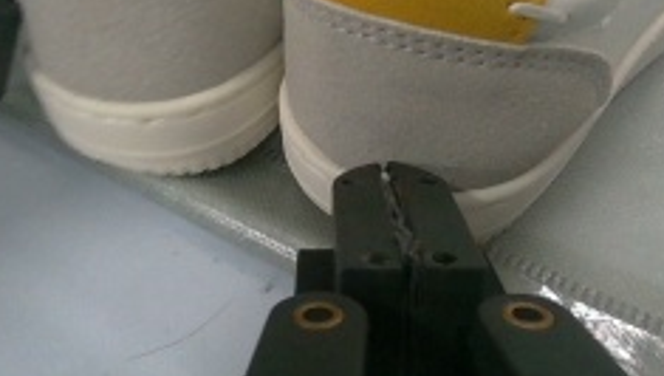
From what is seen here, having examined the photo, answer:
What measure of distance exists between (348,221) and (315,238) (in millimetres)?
48

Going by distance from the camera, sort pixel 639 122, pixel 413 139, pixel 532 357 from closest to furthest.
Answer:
pixel 532 357
pixel 413 139
pixel 639 122

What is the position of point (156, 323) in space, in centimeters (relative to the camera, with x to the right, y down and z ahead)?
(-3.7, 2.9, 13.0)

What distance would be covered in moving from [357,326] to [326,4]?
0.06 meters

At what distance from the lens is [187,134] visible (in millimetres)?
132

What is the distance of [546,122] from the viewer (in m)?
0.11

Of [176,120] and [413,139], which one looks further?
[176,120]

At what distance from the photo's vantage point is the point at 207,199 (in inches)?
5.62

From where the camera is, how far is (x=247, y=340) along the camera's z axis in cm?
12.6

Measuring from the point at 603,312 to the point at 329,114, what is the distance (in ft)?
0.22

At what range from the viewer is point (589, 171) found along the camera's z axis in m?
0.14

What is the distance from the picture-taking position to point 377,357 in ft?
0.25

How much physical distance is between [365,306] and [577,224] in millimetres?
74

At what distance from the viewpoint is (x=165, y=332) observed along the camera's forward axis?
12.9 centimetres

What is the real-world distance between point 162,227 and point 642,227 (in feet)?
0.35

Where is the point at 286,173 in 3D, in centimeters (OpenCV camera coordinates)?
(-1.1, -0.3, 14.5)

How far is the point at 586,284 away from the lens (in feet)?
0.41

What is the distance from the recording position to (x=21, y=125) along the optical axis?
16.7cm

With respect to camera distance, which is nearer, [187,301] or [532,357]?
[532,357]

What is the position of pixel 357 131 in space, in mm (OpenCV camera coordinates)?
(4, -9, 95)

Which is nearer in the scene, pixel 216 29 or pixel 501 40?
pixel 501 40

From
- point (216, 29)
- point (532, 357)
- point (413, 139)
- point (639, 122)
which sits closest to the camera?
point (532, 357)
